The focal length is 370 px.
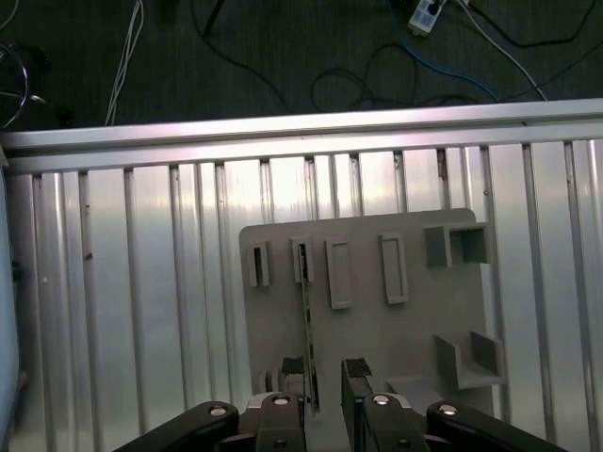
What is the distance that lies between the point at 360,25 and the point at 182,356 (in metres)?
1.193

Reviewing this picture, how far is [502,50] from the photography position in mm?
1201

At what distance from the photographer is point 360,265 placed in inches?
12.62

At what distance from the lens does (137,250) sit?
326mm

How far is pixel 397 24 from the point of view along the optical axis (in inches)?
46.91

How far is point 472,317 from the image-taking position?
323mm

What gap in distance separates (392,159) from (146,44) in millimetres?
1145

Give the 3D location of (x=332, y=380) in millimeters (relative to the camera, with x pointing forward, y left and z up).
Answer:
(316, -26, -128)

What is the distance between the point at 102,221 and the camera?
1.066 feet

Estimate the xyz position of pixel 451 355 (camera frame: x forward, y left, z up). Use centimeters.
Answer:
(29.0, -11.8, -9.8)

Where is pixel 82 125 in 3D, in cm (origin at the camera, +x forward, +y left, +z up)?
(115.6, 68.6, 32.9)

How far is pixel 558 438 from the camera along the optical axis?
329 millimetres

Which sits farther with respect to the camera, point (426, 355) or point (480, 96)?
point (480, 96)

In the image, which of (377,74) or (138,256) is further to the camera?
(377,74)

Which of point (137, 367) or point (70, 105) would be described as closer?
point (137, 367)

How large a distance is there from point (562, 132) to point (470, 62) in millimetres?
1018

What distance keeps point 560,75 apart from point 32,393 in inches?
60.82

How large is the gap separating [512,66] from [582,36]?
265 millimetres

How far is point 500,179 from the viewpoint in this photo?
1.105 feet

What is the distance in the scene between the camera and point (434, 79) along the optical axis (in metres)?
1.190

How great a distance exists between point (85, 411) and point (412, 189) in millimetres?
345
